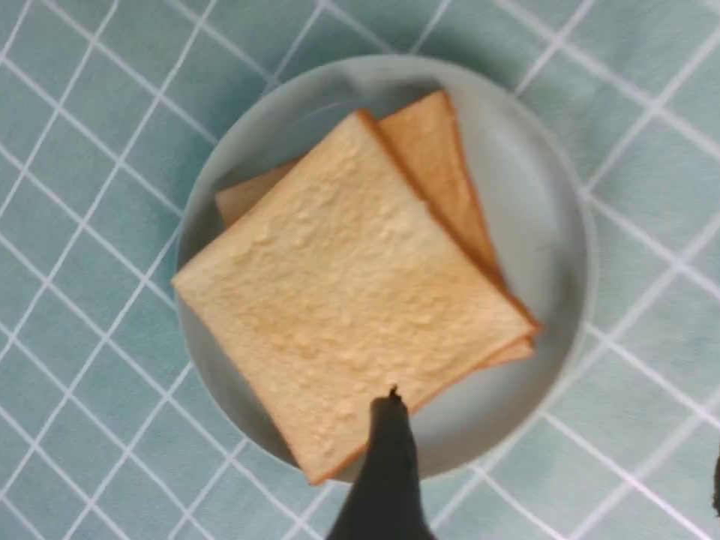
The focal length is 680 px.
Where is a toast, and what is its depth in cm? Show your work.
Location: (344, 301)
Opposite edges: (271, 190), (422, 403)
Apparent size = √((422 − 271)² + (403 − 190)²) = 261 px
Real size ≈ 10.8 cm
Distance from the camera = focal length × real size / apparent size = 680 × 10.8 / 261 = 28.1 cm
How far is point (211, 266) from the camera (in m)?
0.300
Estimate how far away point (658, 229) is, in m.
0.279
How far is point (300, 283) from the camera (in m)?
0.292
